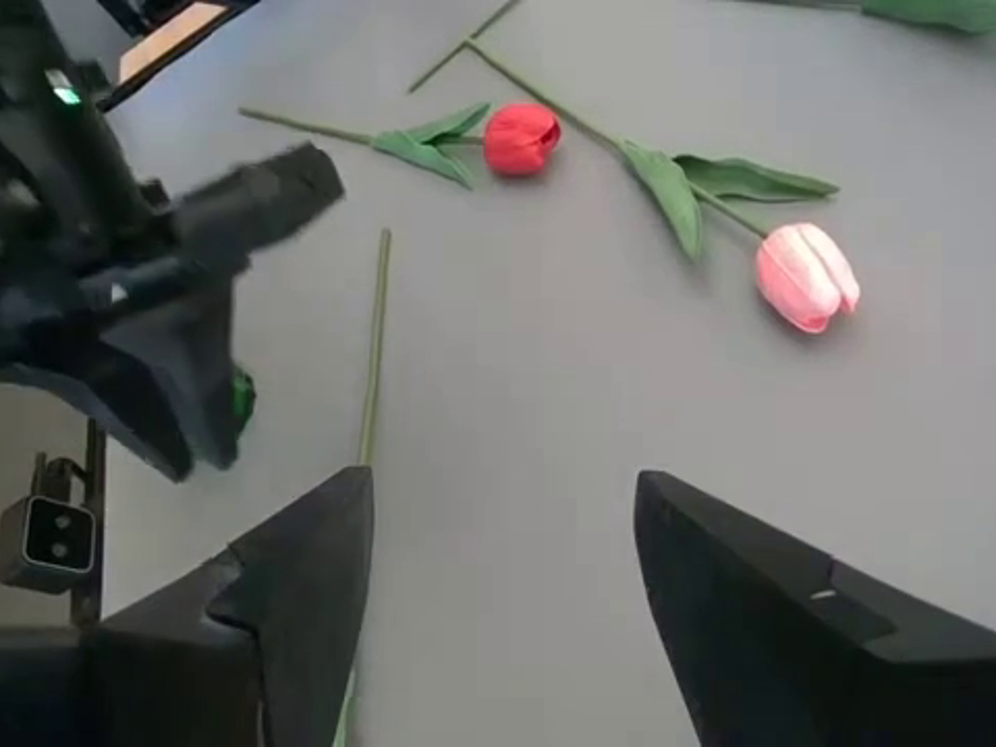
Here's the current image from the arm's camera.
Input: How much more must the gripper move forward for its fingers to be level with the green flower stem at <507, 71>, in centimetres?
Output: 39.0
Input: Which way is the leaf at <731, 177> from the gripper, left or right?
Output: right
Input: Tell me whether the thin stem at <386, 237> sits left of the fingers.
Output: yep
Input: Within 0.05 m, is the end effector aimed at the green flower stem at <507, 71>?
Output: nope
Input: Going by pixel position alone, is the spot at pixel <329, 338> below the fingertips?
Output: nope
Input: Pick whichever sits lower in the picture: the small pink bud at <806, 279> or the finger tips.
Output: the finger tips
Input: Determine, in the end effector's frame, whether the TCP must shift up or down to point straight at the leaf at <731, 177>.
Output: up
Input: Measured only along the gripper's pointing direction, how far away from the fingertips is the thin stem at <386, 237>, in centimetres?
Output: 33.1
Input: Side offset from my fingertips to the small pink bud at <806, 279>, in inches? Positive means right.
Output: 5.2
